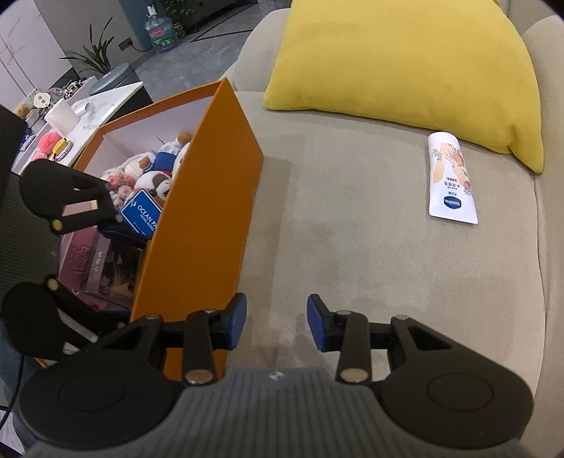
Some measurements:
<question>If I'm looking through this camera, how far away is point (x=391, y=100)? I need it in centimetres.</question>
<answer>27.0</answer>
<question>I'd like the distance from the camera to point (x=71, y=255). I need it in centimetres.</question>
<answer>20.3</answer>
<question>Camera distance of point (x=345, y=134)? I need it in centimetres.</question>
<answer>30.5</answer>
